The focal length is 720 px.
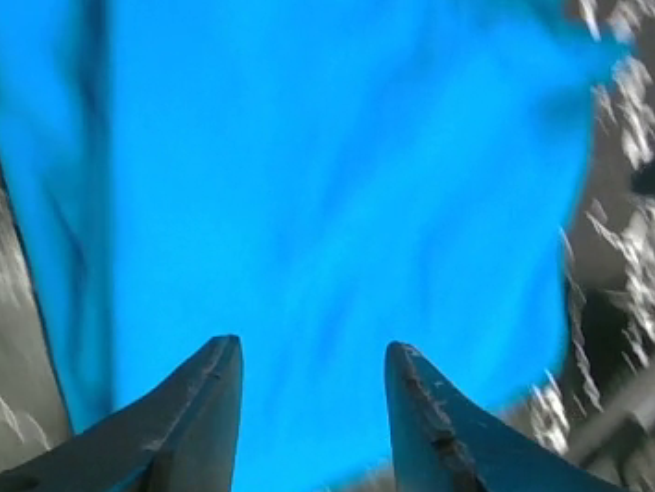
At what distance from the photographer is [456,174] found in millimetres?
301

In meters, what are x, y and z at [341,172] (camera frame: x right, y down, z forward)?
(0.005, -0.027, 0.270)

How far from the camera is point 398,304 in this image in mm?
297

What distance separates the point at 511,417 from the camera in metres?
0.398

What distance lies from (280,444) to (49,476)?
7.87 inches

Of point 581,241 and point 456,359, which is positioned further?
point 581,241

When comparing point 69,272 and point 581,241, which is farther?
point 581,241

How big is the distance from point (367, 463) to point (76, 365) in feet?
0.418

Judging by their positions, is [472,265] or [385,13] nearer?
[385,13]

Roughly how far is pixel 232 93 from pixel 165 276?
0.064m

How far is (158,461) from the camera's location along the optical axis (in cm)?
8.4

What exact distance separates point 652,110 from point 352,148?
0.742 ft

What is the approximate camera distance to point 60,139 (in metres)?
0.217

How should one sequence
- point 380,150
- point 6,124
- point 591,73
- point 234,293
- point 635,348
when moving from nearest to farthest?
1. point 6,124
2. point 234,293
3. point 380,150
4. point 591,73
5. point 635,348

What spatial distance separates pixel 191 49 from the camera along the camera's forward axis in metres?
0.226

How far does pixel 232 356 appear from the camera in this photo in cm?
13.6

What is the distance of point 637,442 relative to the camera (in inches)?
18.55

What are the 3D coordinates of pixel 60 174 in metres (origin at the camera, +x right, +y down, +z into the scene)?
(-0.082, -0.022, 0.221)

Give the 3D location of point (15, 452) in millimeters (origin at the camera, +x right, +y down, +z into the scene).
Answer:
(-108, 72, 246)

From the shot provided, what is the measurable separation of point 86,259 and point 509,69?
7.21 inches

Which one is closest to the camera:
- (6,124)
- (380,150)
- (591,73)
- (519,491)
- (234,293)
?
(519,491)

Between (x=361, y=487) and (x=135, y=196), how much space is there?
7.67 inches

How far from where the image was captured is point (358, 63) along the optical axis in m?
0.264
